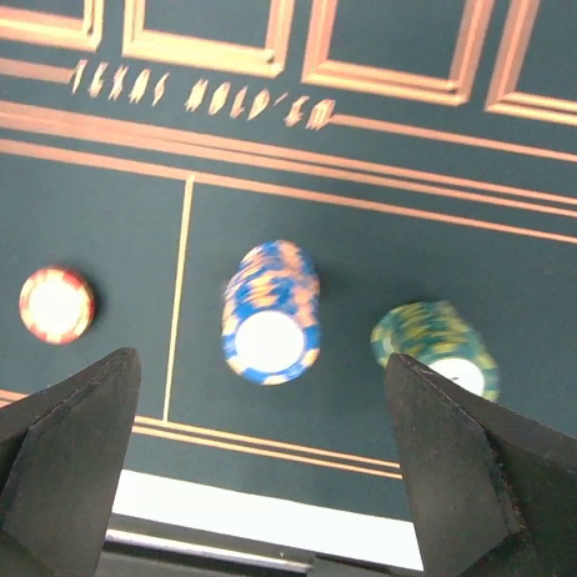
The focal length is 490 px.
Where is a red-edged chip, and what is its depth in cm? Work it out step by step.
Location: (56, 299)
Endpoints: (56, 267), (56, 344)
Size in pixels = 344 - 267 = 77 px
Real size ≈ 4.3 cm
Depth = focal length · real size / size in pixels = 490 · 4.3 / 77 = 27.4 cm
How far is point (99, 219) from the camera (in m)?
0.269
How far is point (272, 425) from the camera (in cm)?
29.8
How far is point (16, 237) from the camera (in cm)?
27.6
